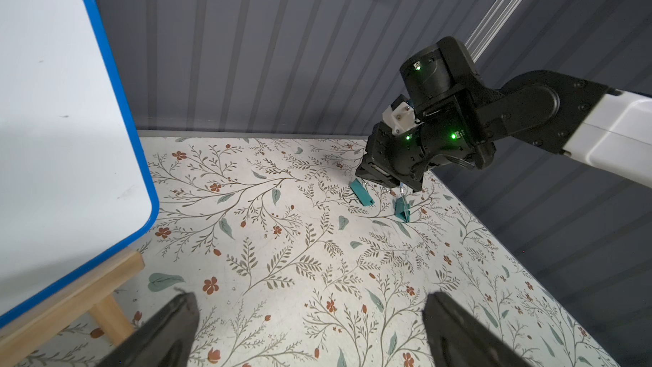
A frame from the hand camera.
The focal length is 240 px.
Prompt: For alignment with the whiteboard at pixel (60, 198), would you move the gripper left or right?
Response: left

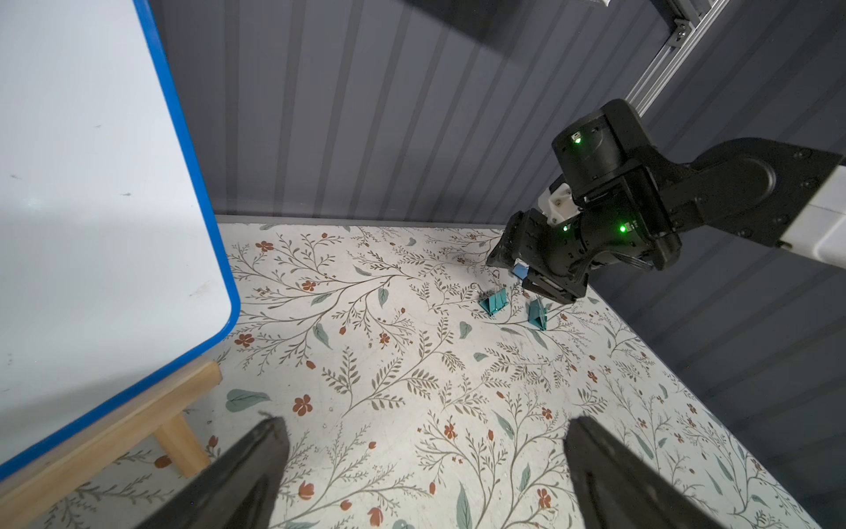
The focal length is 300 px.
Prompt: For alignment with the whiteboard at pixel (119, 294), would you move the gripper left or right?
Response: left

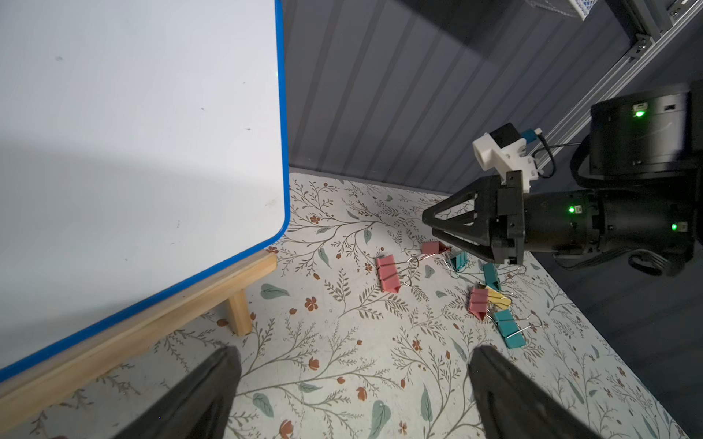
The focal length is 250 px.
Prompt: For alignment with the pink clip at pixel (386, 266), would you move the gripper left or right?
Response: right

